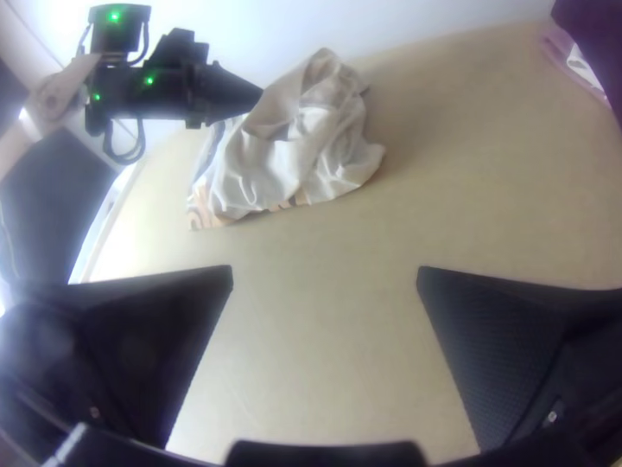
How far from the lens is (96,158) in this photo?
142.8 cm

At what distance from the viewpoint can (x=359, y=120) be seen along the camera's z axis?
0.339m

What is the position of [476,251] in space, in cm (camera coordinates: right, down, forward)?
(13.3, 1.7, 21.4)

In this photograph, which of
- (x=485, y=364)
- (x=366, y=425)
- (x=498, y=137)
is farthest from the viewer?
(x=498, y=137)

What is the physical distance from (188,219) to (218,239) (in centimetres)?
8.2

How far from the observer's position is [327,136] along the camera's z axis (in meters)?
0.293

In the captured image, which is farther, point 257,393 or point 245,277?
point 245,277

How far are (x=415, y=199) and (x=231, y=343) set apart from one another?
9.58 inches

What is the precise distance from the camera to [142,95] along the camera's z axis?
24.2cm

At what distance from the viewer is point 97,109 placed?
231 millimetres

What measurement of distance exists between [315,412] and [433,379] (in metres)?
0.101

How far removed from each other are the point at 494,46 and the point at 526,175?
0.784 ft

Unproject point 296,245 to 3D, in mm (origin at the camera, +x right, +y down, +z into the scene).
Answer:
(-15, 13, 322)

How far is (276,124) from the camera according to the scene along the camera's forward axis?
1.027ft

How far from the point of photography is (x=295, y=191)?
13.16 inches

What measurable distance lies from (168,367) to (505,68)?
42.4cm

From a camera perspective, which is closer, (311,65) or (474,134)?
(474,134)

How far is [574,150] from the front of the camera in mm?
187

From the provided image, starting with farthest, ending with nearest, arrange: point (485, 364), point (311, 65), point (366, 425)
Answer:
1. point (311, 65)
2. point (366, 425)
3. point (485, 364)

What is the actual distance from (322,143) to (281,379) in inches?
9.23

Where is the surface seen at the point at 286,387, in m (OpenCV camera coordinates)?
(-0.024, 0.142, 0.246)

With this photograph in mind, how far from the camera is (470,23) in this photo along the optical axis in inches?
15.80

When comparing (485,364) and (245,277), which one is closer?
(485,364)
